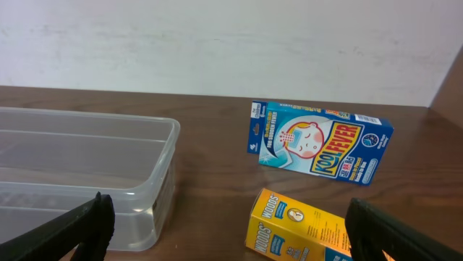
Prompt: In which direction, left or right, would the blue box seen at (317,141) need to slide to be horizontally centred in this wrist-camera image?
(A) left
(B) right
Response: A

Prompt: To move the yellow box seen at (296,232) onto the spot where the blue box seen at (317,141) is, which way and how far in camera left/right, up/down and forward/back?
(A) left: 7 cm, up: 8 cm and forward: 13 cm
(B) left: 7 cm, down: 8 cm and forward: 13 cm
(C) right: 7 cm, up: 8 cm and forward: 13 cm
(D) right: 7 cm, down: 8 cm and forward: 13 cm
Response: C

